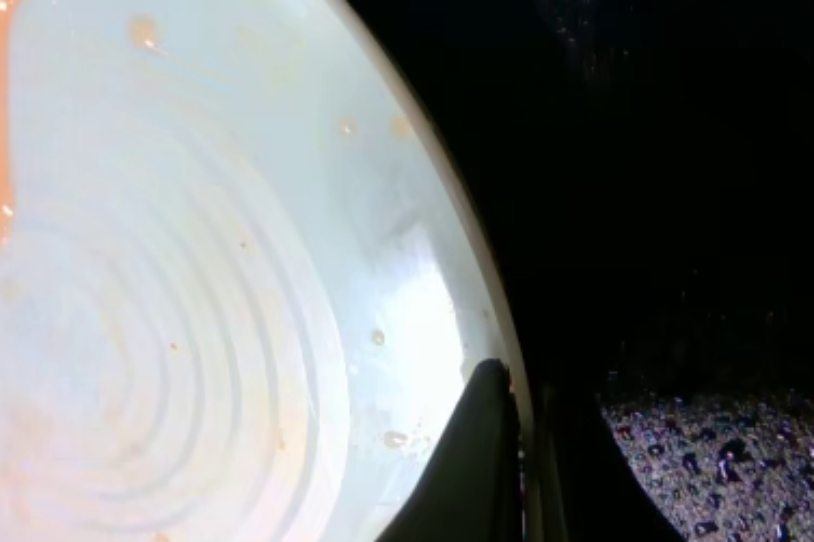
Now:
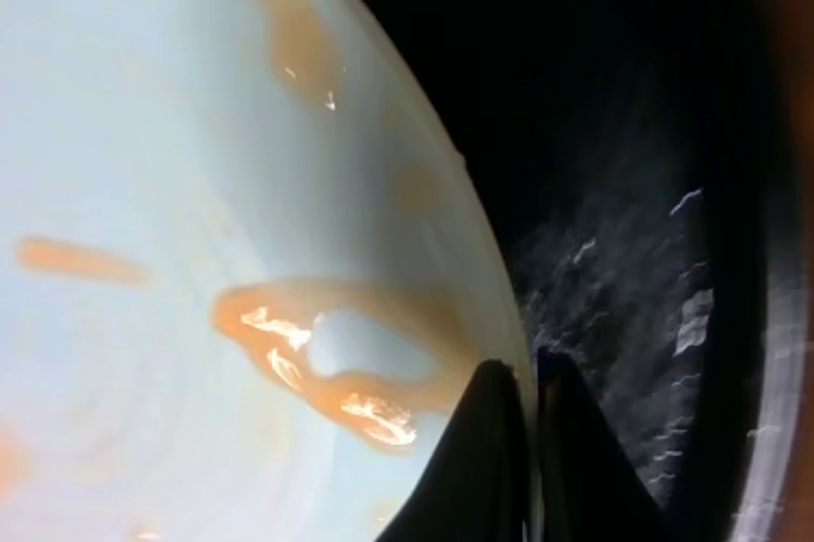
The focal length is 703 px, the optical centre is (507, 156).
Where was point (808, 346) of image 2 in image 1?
out of view
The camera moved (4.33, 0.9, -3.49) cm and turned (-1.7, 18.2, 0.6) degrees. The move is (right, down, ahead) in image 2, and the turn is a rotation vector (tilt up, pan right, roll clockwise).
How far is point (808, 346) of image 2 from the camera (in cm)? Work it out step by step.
Same point in image 1: out of view, so can't triangulate
Depth by eye ≈ 14.3 cm
